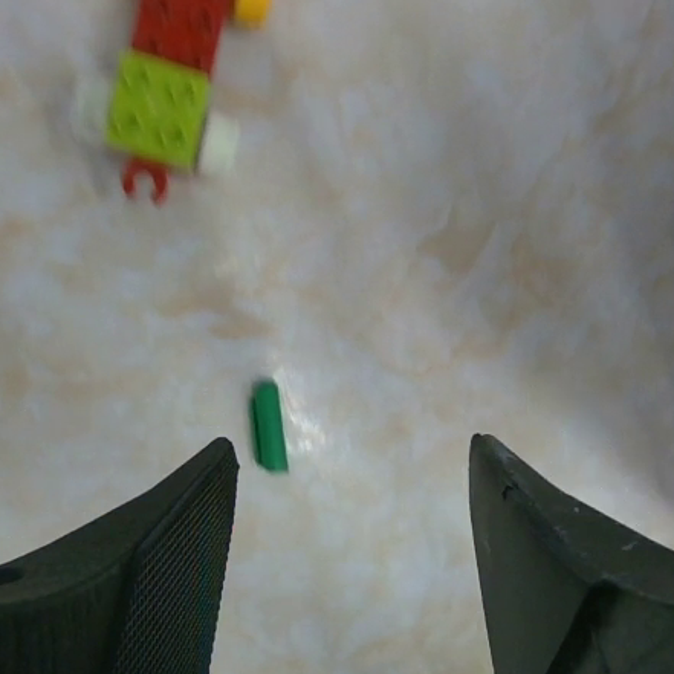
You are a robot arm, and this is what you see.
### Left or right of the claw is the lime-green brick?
left

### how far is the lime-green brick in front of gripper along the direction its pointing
5.7 inches

